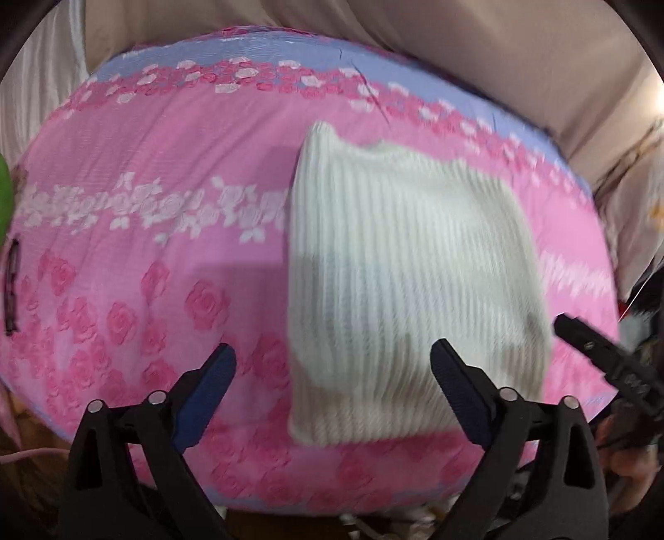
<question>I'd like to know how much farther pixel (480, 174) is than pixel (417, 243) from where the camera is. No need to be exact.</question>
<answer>5cm.</answer>
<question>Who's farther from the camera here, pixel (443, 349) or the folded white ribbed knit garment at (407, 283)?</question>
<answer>The folded white ribbed knit garment at (407, 283).</answer>
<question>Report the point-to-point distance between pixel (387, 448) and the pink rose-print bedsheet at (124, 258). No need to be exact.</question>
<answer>27cm.</answer>
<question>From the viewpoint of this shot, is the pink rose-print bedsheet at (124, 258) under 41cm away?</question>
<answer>Yes.</answer>
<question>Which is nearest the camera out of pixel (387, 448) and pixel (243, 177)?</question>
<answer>Pixel (387, 448).</answer>
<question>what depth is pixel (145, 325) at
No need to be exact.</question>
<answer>15cm.</answer>
